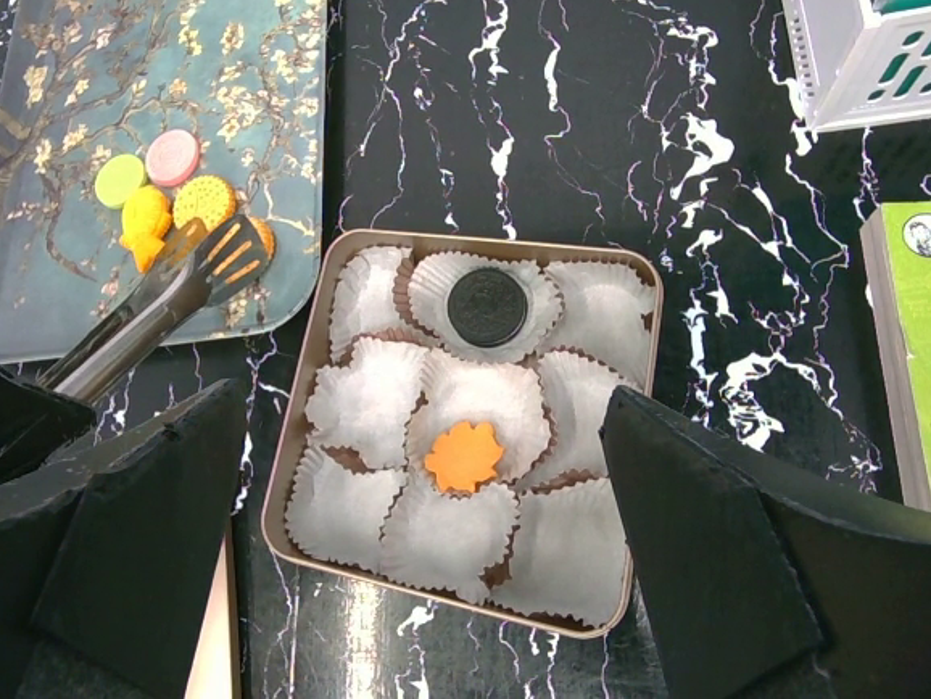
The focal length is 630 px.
Between the orange fish and the orange flower cookie at (461,456), which has the larger pixel column number, counting from the image's left edge: the orange fish or the orange flower cookie at (461,456)? The orange flower cookie
In the camera image, if the gripper moves a little to the left, is it moving toward or away from the orange fish? Toward
If the photo were read like a map with north at the top, which of the dark brown cookie at (487,308) or the orange flower cookie at (461,456) would be further south? The orange flower cookie
Sorting by position in the frame with the lowest in the image listed first, which of the orange fish or the orange flower cookie at (461,456) comes first? The orange flower cookie
